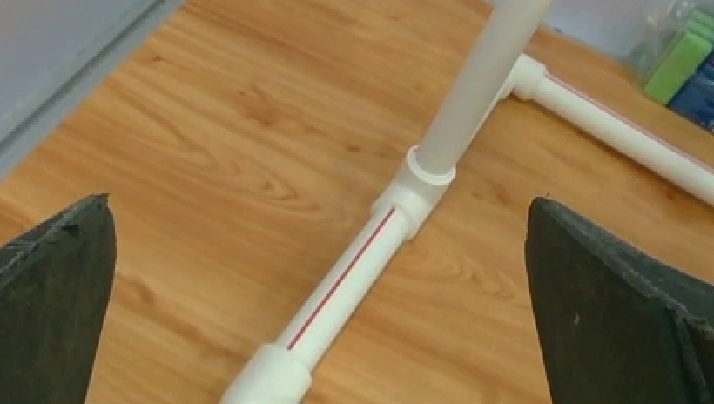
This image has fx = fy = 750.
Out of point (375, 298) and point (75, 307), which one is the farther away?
point (375, 298)
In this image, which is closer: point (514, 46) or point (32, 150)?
point (514, 46)
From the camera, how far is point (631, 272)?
roughly 108 mm
